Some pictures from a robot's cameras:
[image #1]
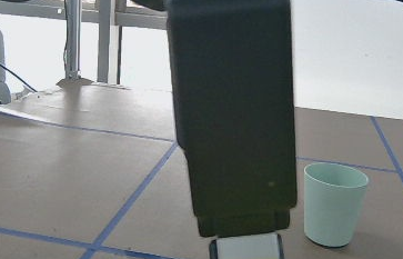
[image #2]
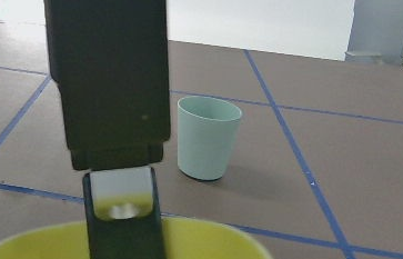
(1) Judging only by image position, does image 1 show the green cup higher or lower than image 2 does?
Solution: lower
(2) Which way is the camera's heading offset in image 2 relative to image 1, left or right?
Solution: right
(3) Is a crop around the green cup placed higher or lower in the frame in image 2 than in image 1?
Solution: higher
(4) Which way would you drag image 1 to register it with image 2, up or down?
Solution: up
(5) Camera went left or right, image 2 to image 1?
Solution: left
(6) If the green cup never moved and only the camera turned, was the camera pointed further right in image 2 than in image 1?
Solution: yes
